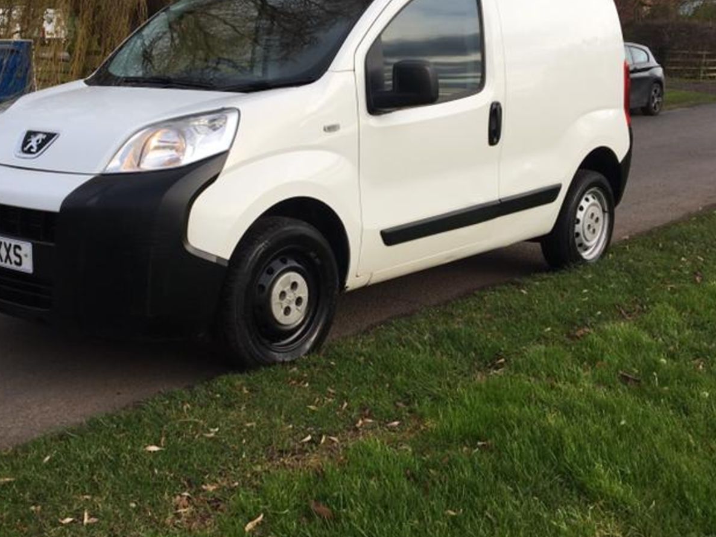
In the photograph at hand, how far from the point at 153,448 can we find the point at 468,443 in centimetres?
118

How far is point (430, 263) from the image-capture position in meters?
5.26

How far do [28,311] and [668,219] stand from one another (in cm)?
627

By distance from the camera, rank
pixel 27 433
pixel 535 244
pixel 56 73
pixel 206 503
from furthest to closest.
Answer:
pixel 56 73, pixel 535 244, pixel 27 433, pixel 206 503

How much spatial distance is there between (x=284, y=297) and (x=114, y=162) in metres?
1.02

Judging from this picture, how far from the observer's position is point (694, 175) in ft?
37.9

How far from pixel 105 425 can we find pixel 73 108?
1577 mm

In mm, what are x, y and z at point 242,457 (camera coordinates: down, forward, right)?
(692, 3492, -423)

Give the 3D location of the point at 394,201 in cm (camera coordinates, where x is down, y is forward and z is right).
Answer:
(-34, 487, 18)

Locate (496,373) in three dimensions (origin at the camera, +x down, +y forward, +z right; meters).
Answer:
(0.47, 4.35, 0.63)

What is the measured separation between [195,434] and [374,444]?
2.31ft

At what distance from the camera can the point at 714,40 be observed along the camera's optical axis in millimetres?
37433

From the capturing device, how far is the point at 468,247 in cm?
548

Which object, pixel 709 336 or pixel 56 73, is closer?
pixel 709 336

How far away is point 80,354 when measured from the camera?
4.74m

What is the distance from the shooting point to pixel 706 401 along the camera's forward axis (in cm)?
403

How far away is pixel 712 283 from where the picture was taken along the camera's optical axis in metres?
5.92

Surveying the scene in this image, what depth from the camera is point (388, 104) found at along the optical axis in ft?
15.3

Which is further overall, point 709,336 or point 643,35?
point 643,35

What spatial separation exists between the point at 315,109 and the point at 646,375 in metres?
1.93

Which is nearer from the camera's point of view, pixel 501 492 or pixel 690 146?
pixel 501 492

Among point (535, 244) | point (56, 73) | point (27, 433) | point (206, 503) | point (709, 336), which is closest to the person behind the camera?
point (206, 503)

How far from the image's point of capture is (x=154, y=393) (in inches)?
169
